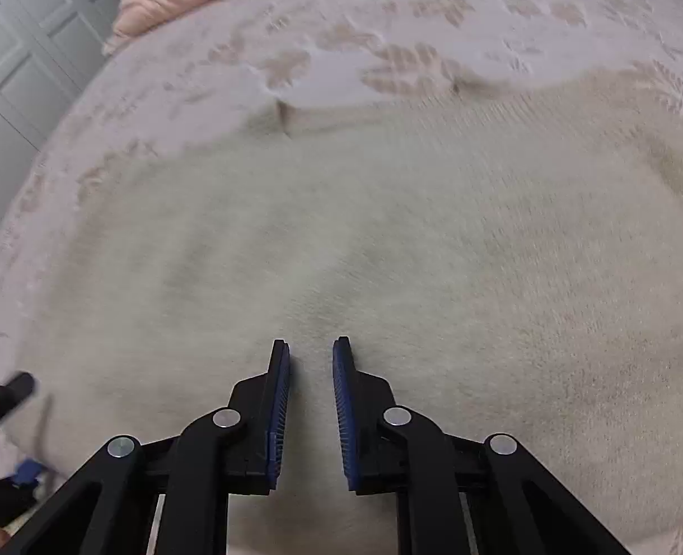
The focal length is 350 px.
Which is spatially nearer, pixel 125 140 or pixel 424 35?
pixel 424 35

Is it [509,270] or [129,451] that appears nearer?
[129,451]

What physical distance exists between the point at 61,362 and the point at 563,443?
27.4cm

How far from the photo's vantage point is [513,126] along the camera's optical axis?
0.163 meters

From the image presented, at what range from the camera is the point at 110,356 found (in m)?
0.162

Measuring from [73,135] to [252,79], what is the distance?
0.408m

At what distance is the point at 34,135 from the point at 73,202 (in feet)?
3.741

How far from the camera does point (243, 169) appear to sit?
0.211 m

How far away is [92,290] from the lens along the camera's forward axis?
0.199 m

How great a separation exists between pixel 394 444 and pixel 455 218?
99mm

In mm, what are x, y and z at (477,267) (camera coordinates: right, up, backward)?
(53, 4, -127)

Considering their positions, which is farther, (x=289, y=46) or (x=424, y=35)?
(x=289, y=46)

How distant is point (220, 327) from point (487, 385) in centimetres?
11.3

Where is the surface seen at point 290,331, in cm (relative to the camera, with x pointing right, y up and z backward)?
(-2.0, -2.2, -13.7)

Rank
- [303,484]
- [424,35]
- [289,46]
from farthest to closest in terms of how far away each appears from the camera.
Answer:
[289,46], [424,35], [303,484]

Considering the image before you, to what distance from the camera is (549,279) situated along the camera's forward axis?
114mm

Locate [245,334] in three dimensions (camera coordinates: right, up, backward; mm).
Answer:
(-41, -25, -143)

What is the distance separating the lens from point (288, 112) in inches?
9.67

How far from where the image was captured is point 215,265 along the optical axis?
16.9cm

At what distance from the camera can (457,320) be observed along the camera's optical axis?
0.118 m

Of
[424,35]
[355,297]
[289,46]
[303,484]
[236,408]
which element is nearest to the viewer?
[236,408]

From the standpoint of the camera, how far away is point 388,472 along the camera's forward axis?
6.6cm

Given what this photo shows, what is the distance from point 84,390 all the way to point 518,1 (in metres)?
0.562
